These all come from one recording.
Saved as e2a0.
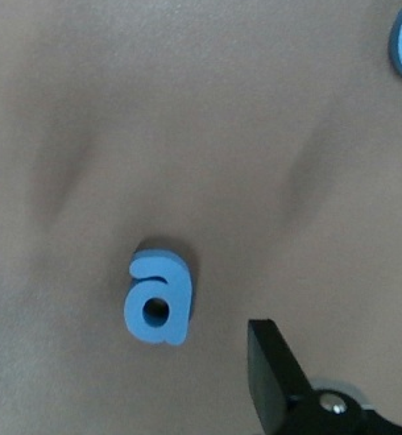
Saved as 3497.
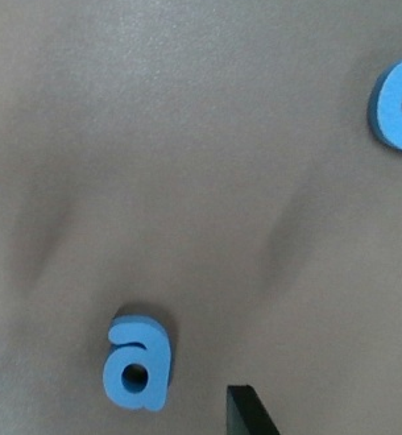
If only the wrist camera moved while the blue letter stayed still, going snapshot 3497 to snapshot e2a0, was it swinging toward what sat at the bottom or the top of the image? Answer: The bottom.
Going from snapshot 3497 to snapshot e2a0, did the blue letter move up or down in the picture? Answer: Up.
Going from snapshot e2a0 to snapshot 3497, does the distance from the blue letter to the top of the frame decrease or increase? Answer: Increase.
